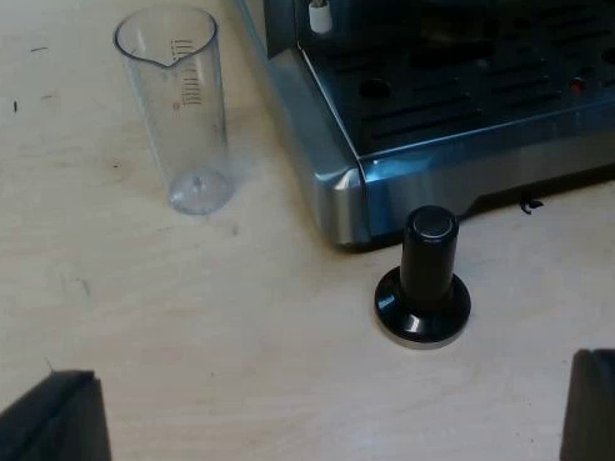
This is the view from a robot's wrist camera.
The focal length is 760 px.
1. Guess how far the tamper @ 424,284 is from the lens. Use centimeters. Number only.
36.6
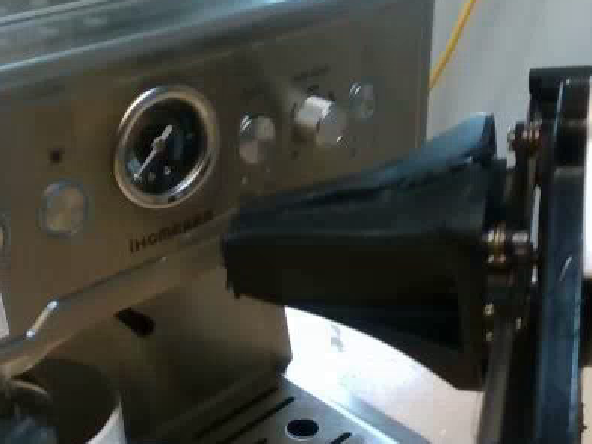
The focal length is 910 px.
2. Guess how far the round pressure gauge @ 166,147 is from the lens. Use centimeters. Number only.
33.2
